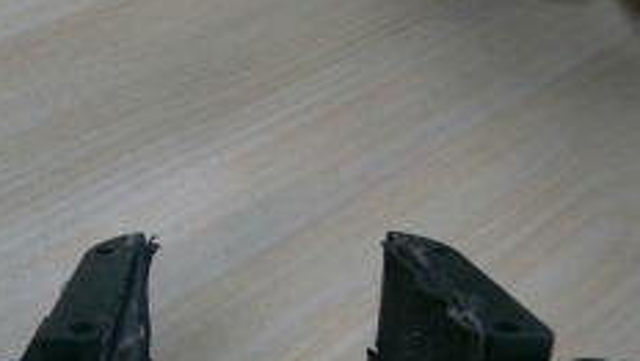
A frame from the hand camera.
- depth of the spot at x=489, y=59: 21.2 cm.
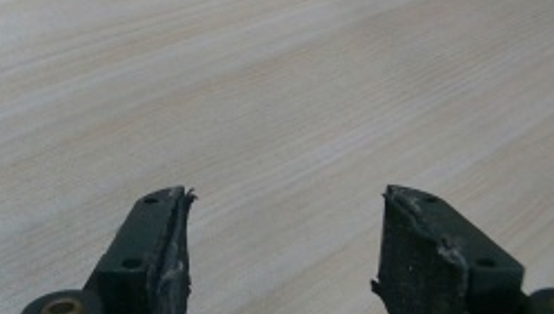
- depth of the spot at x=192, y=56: 19.6 cm.
